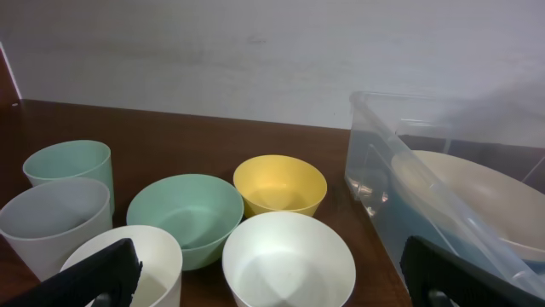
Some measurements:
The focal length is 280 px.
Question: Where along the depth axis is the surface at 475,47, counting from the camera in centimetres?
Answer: 54.2 centimetres

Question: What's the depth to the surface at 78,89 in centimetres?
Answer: 59.7 centimetres

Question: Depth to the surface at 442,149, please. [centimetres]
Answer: 46.1 centimetres

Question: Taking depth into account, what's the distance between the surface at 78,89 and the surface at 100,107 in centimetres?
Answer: 5.7 centimetres

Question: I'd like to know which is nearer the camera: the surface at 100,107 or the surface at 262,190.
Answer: the surface at 262,190

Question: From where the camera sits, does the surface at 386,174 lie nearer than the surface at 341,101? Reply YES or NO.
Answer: YES

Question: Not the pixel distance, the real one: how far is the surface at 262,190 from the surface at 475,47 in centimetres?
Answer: 51.3 centimetres

